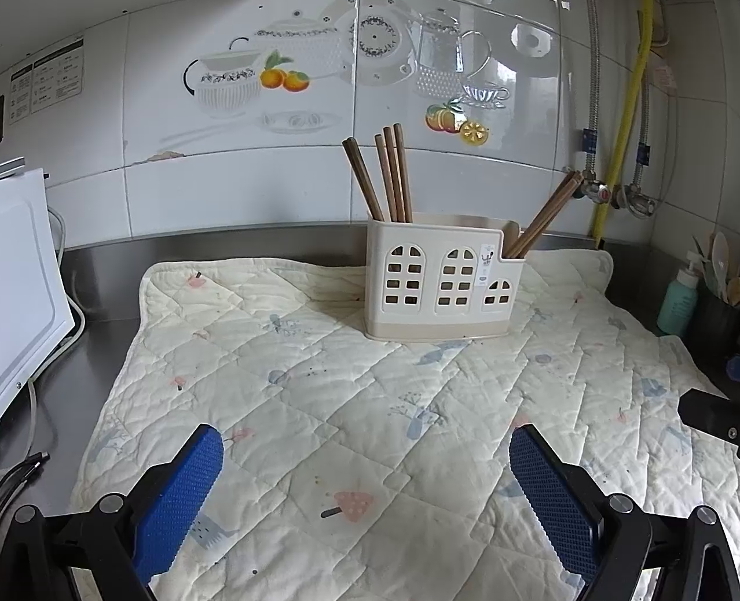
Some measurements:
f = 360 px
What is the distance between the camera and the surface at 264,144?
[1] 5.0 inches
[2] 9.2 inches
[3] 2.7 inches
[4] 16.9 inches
[4]
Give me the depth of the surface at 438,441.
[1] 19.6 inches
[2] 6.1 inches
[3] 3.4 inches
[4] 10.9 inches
[4]
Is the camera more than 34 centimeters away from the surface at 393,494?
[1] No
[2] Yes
[1]
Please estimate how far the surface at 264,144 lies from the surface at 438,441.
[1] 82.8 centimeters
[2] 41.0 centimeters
[2]
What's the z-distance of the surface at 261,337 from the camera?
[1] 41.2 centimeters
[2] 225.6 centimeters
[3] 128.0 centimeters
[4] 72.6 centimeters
[1]
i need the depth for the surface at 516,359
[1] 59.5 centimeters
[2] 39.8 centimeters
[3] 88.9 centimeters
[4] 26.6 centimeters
[2]
